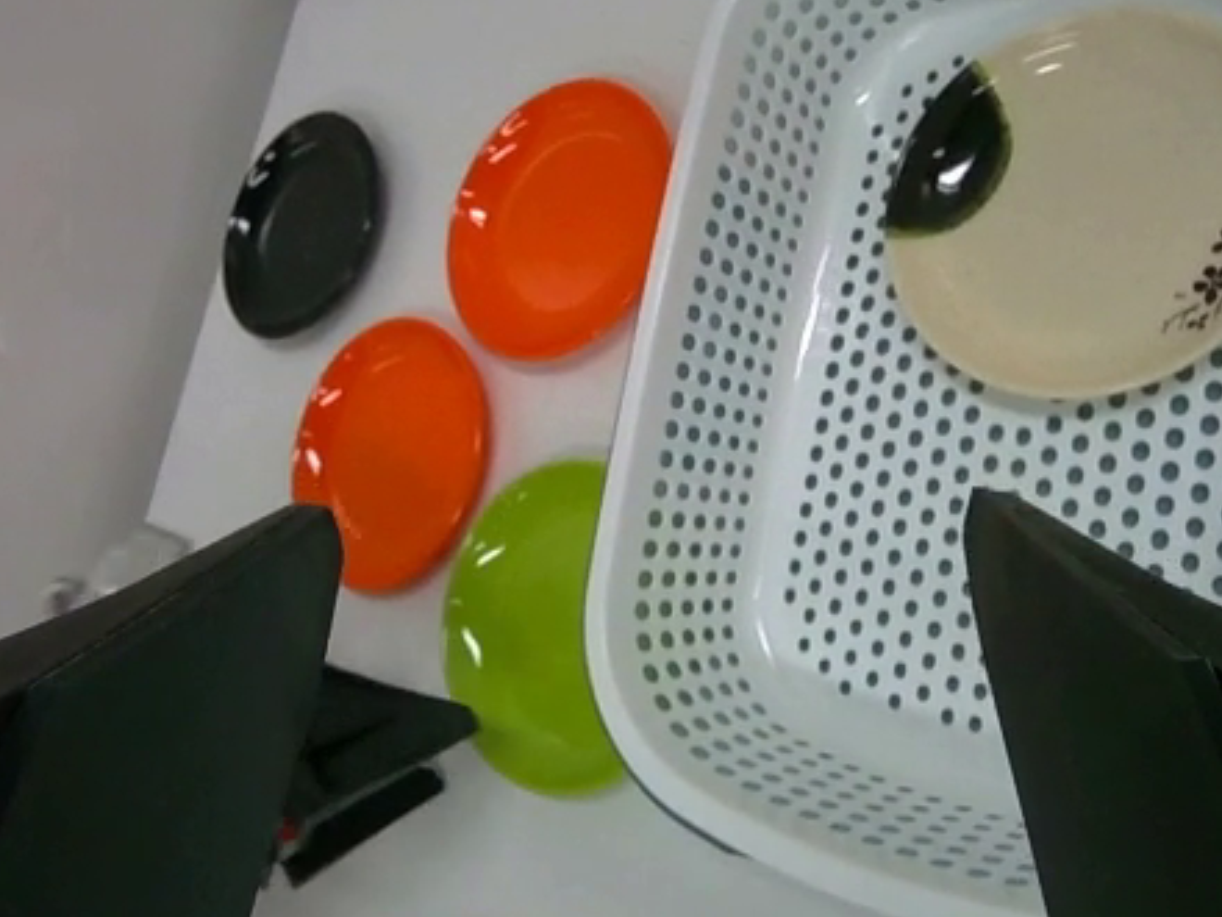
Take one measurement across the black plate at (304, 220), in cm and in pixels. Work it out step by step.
True span ≈ 14.6 cm
Edge pixels: (256, 331), (351, 121)
Span in pixels = √((351 − 256)² + (331 − 121)²) = 230 px
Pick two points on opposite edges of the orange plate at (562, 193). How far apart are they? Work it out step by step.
True span ≈ 14.8 cm
Edge pixels: (523, 358), (585, 81)
Span in pixels = √((585 − 523)² + (358 − 81)²) = 284 px
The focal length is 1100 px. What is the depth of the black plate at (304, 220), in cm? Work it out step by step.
Depth = focal length × true span ÷ span in pixels = 1100 × 14.6 ÷ 230 = 69.8 cm
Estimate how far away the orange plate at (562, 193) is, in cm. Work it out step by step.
Depth = focal length × true span ÷ span in pixels = 1100 × 14.8 ÷ 284 = 57.3 cm
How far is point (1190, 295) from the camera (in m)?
0.385
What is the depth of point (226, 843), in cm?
11.2
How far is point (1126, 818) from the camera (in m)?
0.096
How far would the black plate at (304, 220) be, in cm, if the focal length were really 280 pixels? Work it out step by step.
Depth = focal length × true span ÷ span in pixels = 280 × 14.6 ÷ 230 = 17.8 cm
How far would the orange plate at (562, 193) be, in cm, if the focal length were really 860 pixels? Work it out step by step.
Depth = focal length × true span ÷ span in pixels = 860 × 14.8 ÷ 284 = 44.8 cm
